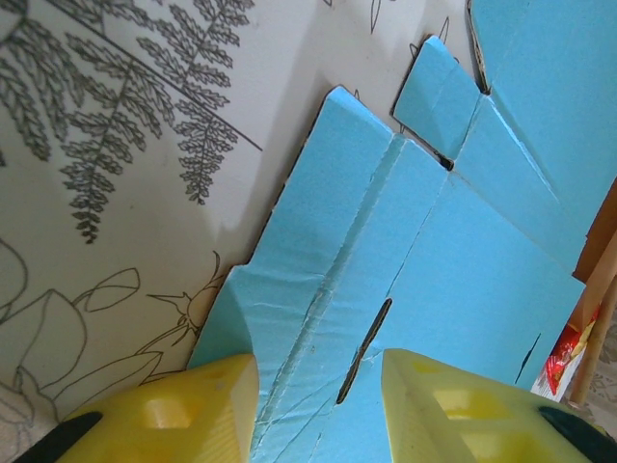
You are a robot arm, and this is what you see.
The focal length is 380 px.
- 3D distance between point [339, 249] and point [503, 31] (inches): 4
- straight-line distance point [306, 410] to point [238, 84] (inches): 4
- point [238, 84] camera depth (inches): 3
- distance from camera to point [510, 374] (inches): 10
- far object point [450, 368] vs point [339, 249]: point [339, 249]
